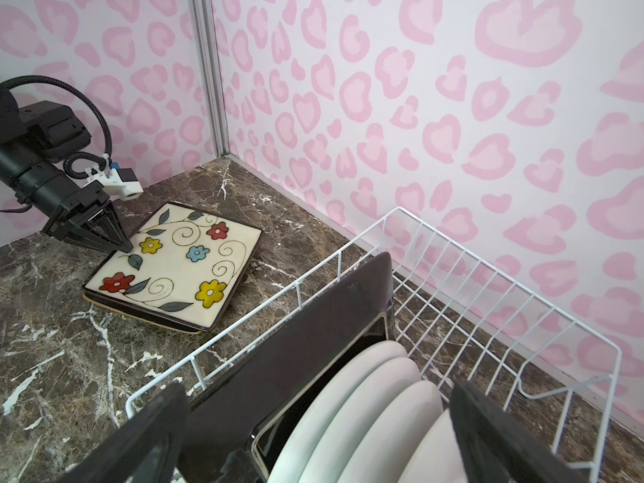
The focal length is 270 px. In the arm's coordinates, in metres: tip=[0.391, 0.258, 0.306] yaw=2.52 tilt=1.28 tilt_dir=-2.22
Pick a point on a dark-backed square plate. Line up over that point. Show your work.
Dark-backed square plate: pixel (310, 327)
Where the gripper would land: (300, 467)
Offset right in the picture ≈ 0.002 m
Offset up in the picture ≈ 0.070 m
Picture right, in the arm's axes = (cos(yaw), sin(yaw)) = (cos(2.52), sin(2.52)) = (-0.813, 0.582)
Picture up, in the arm's axes = (-sin(yaw), cos(yaw)) = (-0.582, -0.813)
Move = offset right × picture right + offset up × picture up = 0.002 × (-0.813, 0.582) + 0.070 × (-0.582, -0.813) = (-0.042, -0.056) m
New position = tip + move = (0.391, 0.258) + (-0.042, -0.056) = (0.349, 0.202) m
Distance to move = √((-0.042)² + (-0.056)²) = 0.070 m
Already lined up (within 0.02 m)? 0.070 ≥ 0.02, so no
